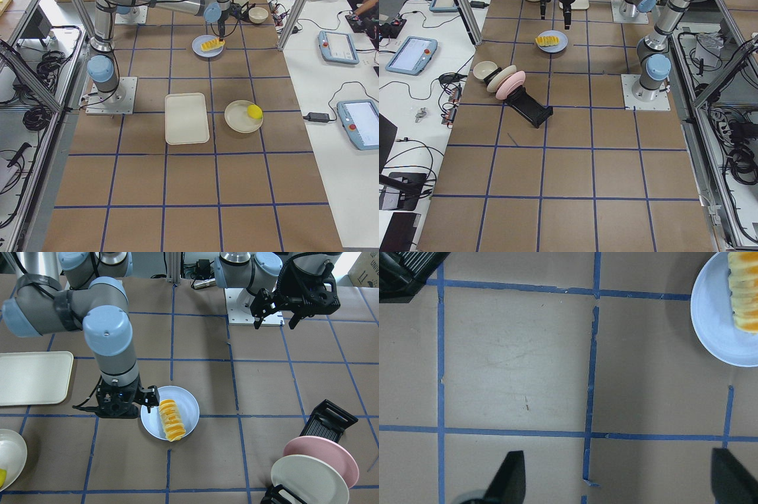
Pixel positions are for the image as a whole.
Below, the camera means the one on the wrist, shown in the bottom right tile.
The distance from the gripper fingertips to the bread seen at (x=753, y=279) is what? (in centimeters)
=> About 38.7 centimetres from the bread seen at (x=753, y=279).
